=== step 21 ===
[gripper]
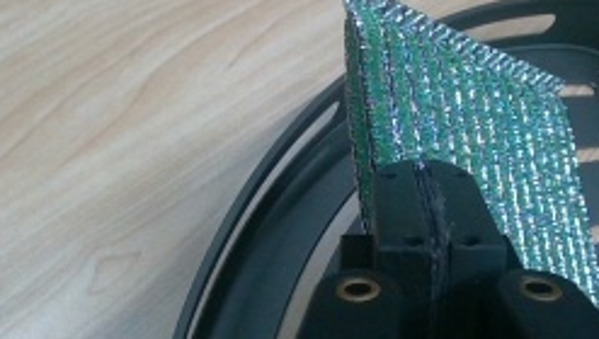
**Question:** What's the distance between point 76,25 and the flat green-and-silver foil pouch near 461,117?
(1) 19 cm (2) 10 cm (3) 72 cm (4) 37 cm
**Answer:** 1

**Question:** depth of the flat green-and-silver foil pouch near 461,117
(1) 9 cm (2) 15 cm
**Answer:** 2

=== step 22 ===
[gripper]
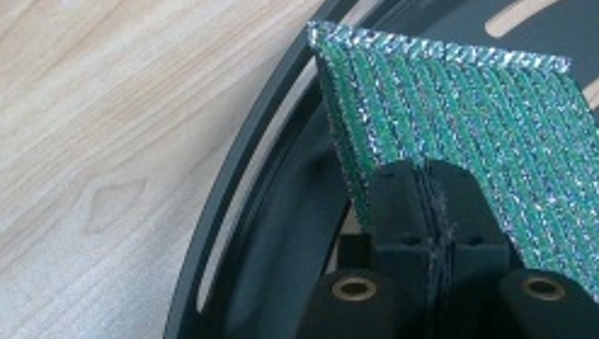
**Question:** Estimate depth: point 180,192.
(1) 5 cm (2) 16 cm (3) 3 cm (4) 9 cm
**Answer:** 2

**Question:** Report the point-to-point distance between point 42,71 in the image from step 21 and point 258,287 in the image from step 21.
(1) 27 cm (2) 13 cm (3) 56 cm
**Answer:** 2

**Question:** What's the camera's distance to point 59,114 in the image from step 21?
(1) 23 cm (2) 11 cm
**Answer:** 1

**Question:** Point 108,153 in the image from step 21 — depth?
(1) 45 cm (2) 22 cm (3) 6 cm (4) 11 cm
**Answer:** 2

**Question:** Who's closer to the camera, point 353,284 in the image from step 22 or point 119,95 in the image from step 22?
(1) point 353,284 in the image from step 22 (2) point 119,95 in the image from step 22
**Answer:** 1

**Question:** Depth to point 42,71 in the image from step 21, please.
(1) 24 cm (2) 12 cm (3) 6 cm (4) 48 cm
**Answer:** 1

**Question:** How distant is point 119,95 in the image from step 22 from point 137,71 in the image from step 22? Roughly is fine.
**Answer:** 1 cm

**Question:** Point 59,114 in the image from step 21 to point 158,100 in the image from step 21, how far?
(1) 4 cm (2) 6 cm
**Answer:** 1

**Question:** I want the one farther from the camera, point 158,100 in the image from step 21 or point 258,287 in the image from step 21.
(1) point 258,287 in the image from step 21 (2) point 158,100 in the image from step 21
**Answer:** 2

